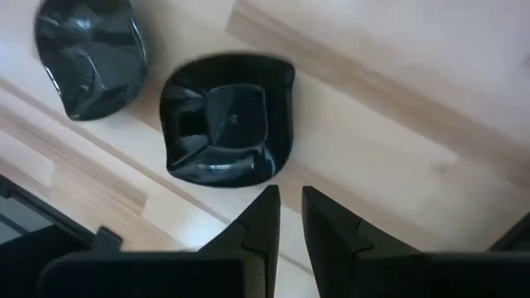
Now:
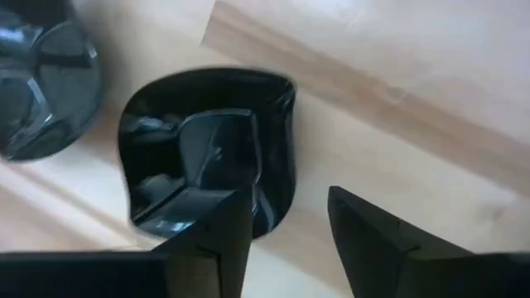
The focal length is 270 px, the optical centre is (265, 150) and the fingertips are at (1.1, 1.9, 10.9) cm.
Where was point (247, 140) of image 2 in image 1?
[257, 109]
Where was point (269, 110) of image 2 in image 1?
[274, 87]
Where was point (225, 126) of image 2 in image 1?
[240, 97]
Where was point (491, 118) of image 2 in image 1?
[443, 98]
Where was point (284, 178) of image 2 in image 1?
[284, 139]
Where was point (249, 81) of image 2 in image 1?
[261, 63]
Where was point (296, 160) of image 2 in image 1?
[294, 124]
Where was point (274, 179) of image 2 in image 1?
[276, 139]
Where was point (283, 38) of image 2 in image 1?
[288, 29]
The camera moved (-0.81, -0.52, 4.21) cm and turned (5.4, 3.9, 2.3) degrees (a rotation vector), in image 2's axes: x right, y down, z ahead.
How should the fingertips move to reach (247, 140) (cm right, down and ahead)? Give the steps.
In image 1: (257, 109)
Lens distortion: small
Without the rotation = (257, 109) rotated by (-5.4, -3.9, -2.3) degrees = (238, 135)
Shift in x = 238 − 247 = -9 px, too small to triangulate
Estimated depth ≈ 11.6 cm
Right of the camera = (x − centre x) × depth ÷ focal length = (247 − 265) × 11.6 ÷ 270 = -0.8 cm
Down from the camera = (y − centre y) × depth ÷ focal length = (140 − 150) × 11.6 ÷ 270 = -0.4 cm
Offset = (right, down, depth) − fingertips = (-0.8, -0.4, 11.6) − (1.1, 1.9, 10.9) = (-1.9, -2.3, 0.7) cm
Between the fingers? no
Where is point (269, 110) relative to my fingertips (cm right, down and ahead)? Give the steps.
In image 1: (274, 87)
Lens distortion: small
Without the rotation = (274, 87) rotated by (-5.4, -3.9, -2.3) degrees = (254, 113)
Shift in x = 254 − 269 = -15 px
Pixels from centre = 254 − 265 = -11 px
Depth = (focal length × move right − pixels from centre × move ahead) ÷ shift = (270 × (-0.81) − (-11) × 4.21) ÷ (-15) = (-218.7 − (-46.31)) ÷ (-15) = -172.39 ÷ (-15) = 11.5 cm
Right of the camera = (x − centre x) × depth ÷ focal length = (269 − 265) × 11.5 ÷ 270 = 0.2 cm
Down from the camera = (y − centre y) × depth ÷ focal length = (110 − 150) × 11.5 ÷ 270 = -1.7 cm
Offset = (right, down, depth) − fingertips = (0.2, -1.7, 11.5) − (1.1, 1.9, 10.9) = (-0.9, -3.6, 0.6) cm
Between the fingers? no
